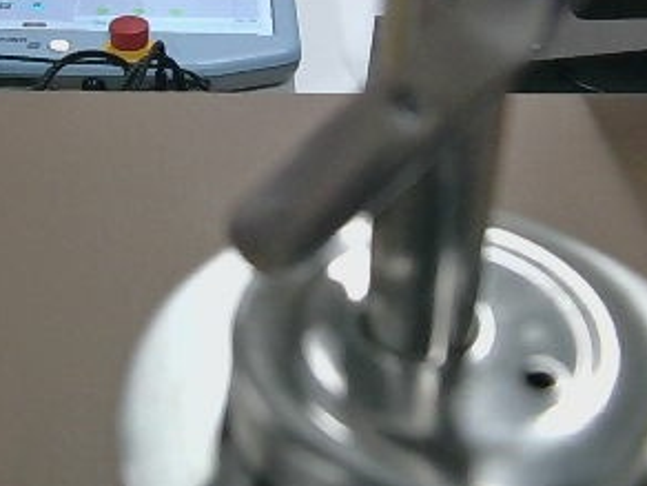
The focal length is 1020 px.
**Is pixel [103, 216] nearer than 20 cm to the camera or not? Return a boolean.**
False

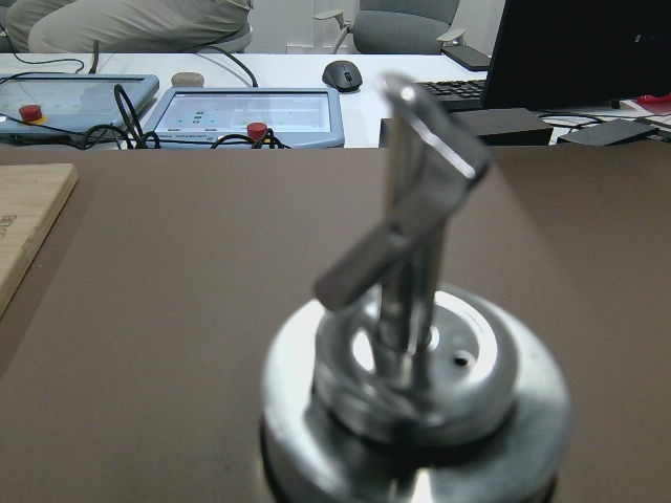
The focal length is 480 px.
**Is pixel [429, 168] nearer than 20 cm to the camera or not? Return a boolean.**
True

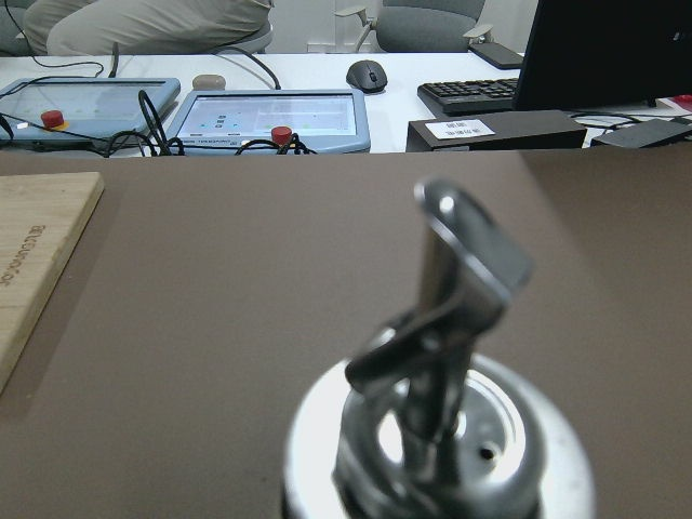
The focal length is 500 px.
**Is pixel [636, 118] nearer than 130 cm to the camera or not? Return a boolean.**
True

